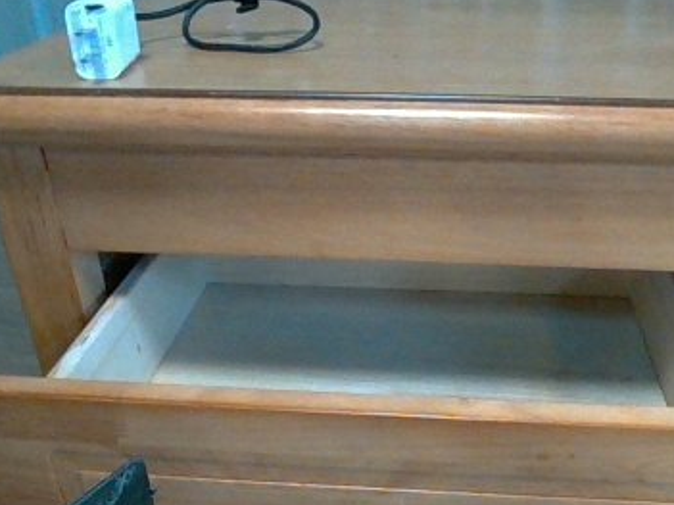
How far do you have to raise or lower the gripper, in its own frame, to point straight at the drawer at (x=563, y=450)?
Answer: down: 13.5cm
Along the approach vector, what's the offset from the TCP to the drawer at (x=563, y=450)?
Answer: 16.3cm
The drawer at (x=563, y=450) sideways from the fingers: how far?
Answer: right: 6.1cm
